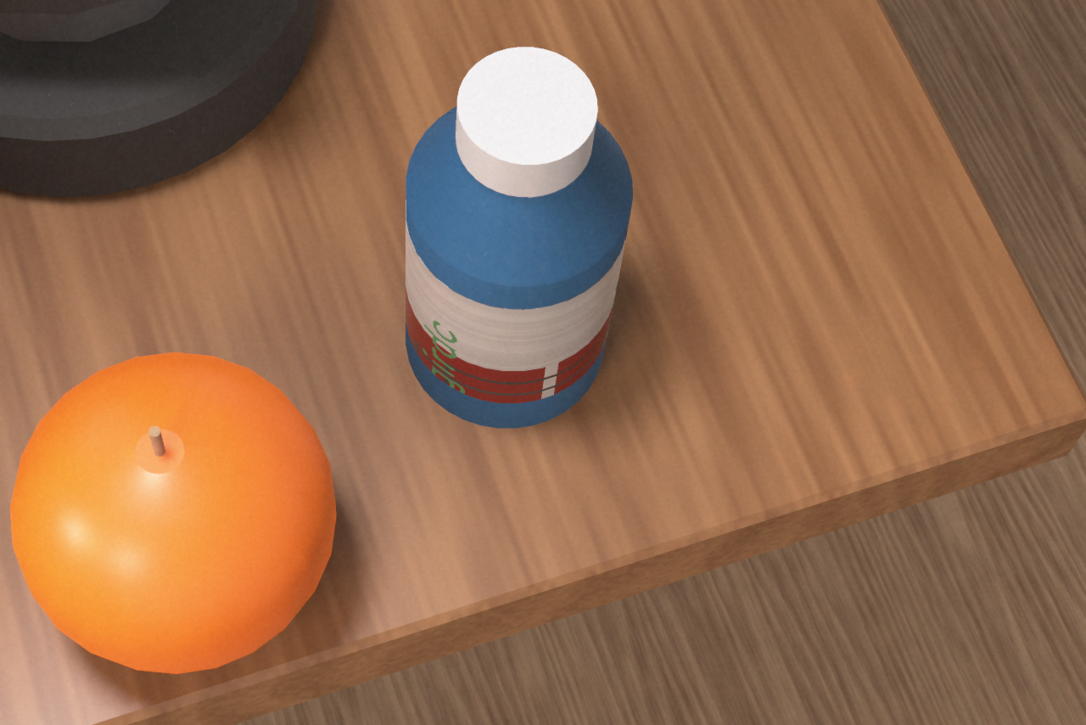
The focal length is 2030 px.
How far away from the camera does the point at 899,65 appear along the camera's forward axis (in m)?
0.573

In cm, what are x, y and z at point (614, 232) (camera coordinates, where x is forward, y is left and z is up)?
(45.4, -1.6, 2.9)

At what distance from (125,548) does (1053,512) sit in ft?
3.575

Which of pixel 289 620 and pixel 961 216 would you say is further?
pixel 961 216

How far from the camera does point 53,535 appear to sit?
435mm

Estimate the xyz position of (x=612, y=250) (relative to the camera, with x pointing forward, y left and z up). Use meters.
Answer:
(0.457, -0.016, 0.025)

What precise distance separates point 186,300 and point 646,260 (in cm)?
12.2

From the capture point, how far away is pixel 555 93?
432 millimetres

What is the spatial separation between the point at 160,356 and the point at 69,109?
87mm

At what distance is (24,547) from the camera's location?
0.443 meters

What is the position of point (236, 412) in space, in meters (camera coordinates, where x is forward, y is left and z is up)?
(0.443, 0.067, -0.011)

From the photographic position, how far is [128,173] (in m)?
0.529

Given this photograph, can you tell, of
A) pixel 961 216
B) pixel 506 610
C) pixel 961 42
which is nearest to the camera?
pixel 506 610

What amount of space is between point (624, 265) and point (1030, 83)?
3.683 ft

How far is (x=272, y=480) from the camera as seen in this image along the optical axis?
440mm

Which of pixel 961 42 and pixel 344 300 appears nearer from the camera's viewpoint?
pixel 344 300

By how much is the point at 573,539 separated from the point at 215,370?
104 mm

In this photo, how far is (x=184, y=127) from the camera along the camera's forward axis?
20.53 inches

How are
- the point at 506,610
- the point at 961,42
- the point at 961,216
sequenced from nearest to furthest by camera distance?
the point at 506,610 < the point at 961,216 < the point at 961,42

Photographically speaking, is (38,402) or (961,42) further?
(961,42)

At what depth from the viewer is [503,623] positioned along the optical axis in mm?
509

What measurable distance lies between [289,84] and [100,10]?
0.201 feet

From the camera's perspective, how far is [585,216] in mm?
446
